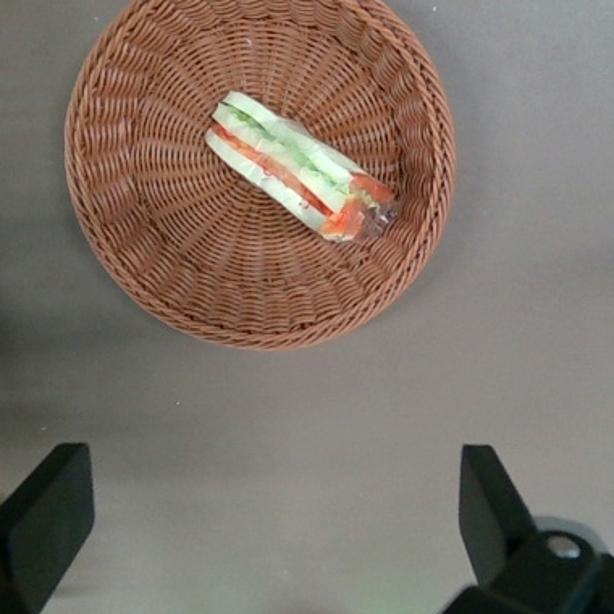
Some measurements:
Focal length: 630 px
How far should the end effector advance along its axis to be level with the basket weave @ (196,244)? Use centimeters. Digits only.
37.2
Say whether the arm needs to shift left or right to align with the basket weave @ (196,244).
left
